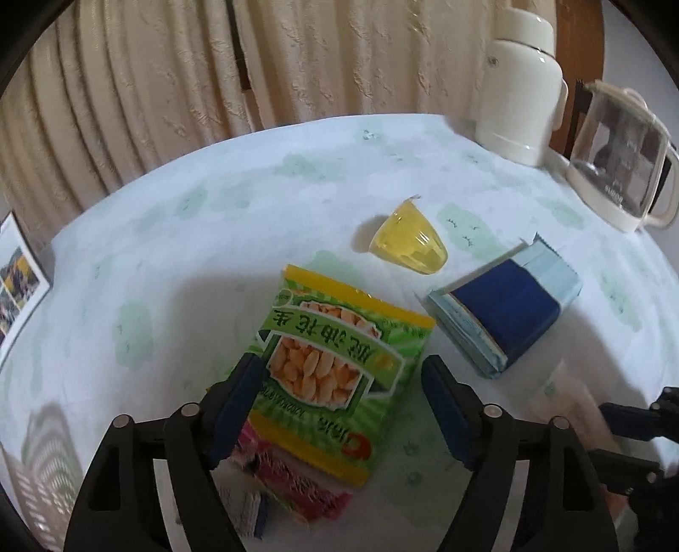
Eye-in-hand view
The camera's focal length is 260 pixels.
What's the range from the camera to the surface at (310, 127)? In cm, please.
It's 29.6 cm away.
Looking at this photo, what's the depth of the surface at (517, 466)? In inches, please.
I'd say 3.3 in.
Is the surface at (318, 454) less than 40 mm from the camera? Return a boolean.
false
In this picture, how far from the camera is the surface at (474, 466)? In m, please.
Around 0.056 m.
